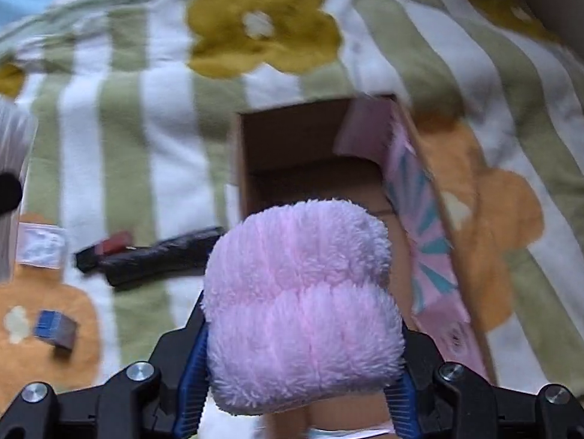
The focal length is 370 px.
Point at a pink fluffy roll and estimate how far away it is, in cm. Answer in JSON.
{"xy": [304, 319], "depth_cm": 8.9}
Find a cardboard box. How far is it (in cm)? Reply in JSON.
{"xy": [287, 162], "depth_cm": 41.7}
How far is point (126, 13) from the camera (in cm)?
50.8
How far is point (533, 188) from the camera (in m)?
0.395
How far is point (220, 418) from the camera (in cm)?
30.4
